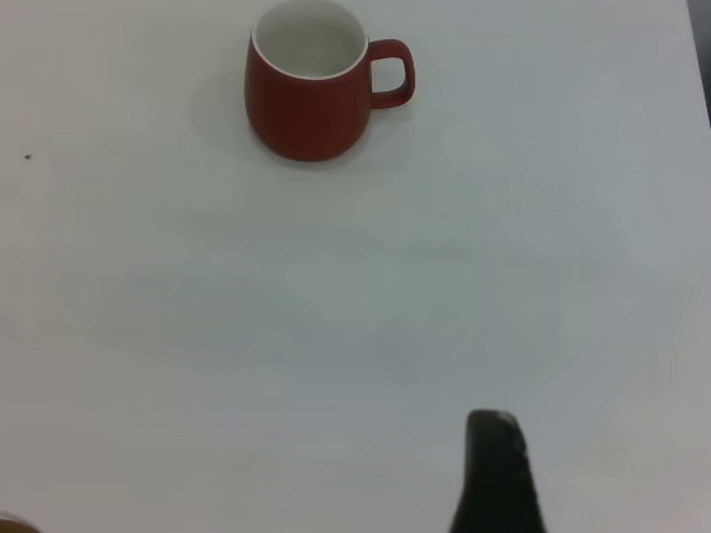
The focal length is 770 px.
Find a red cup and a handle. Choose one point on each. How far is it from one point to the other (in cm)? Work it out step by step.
Red cup: at (311, 99), depth ≈ 52.1 cm
Handle: at (390, 48), depth ≈ 56.8 cm
Difference in the image plane ≈ 7.2 cm
Depth difference = 56.8 - 52.1 = 4.7 cm
Straight-line distance = √(difference in the image plane² + depth difference²) = √(7.2² + 4.7²) = 8.6 cm
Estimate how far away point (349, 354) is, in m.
0.495
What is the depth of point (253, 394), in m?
0.478
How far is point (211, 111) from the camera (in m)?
0.588
